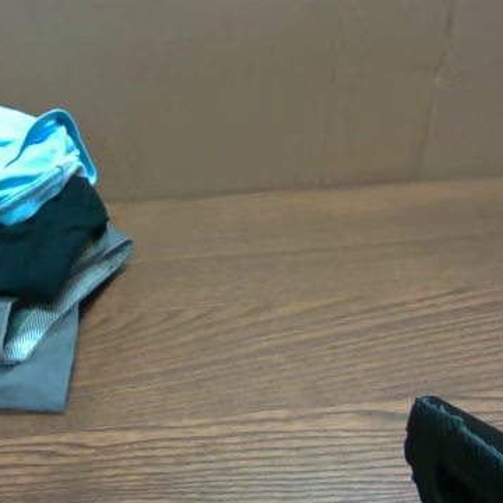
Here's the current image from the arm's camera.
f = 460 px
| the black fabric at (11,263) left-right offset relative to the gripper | left by 12.9 cm |
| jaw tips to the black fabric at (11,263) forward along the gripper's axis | 21.2 cm |
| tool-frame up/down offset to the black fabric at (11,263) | down by 7.5 cm |
